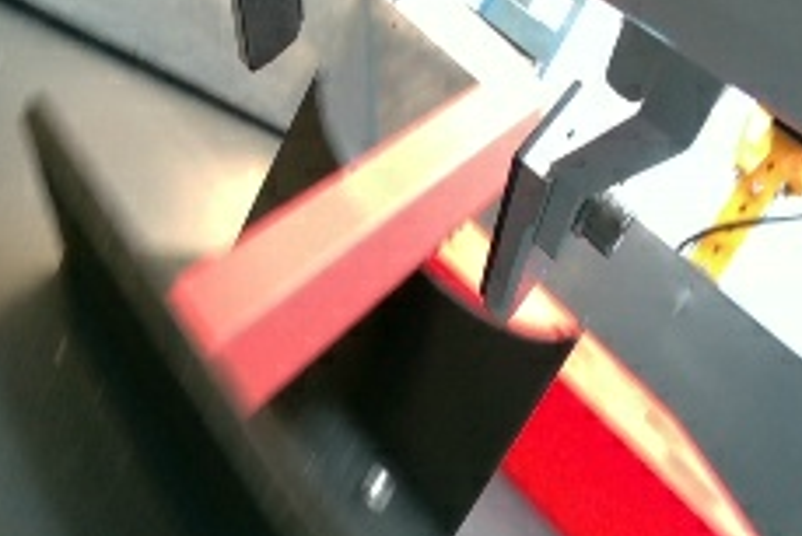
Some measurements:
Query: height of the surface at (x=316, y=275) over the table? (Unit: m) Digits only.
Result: 0.049
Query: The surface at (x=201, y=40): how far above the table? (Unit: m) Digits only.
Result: 0.026
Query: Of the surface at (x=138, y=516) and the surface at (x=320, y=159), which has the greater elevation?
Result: surface at (x=320, y=159)
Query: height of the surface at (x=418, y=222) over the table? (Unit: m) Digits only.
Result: 0.067
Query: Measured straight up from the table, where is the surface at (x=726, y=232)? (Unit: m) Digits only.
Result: 0.186
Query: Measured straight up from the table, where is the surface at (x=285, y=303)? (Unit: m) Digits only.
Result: 0.042
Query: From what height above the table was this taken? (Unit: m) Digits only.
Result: 0.089
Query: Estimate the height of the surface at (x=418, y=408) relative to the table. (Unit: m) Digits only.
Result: 0.026
